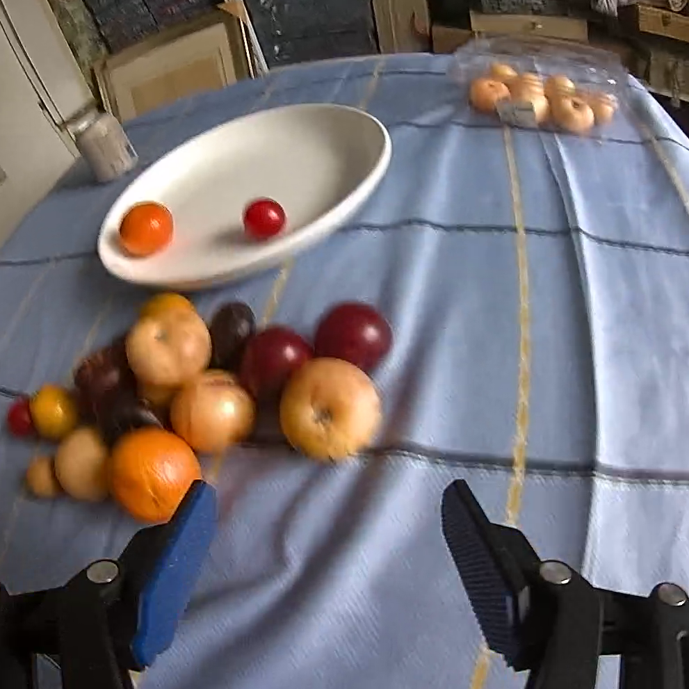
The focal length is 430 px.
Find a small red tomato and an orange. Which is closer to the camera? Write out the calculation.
Small red tomato: pixel (263, 217), depth ≈ 27.3 cm
Orange: pixel (154, 473), depth ≈ 18.2 cm
Comparison: 18.2 < 27.3
Closer: orange
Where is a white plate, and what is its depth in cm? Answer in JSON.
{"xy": [279, 153], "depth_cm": 36.8}
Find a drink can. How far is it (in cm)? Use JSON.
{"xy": [103, 147], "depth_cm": 42.5}
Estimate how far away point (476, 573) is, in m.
0.086
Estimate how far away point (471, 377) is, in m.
0.210
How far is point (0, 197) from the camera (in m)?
1.015
